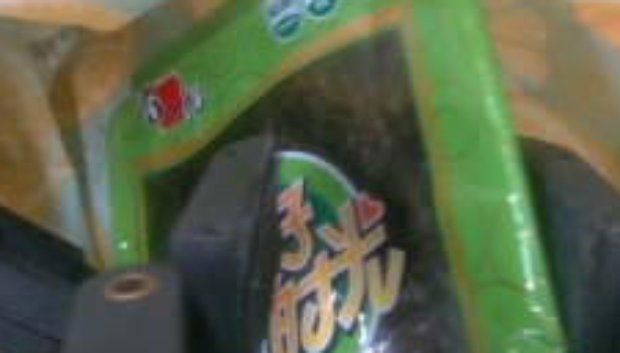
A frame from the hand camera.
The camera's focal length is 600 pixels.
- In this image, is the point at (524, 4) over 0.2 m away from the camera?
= No
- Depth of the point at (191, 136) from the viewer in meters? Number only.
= 0.143
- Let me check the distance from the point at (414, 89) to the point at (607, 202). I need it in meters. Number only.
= 0.048
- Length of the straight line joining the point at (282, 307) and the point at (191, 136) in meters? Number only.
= 0.051
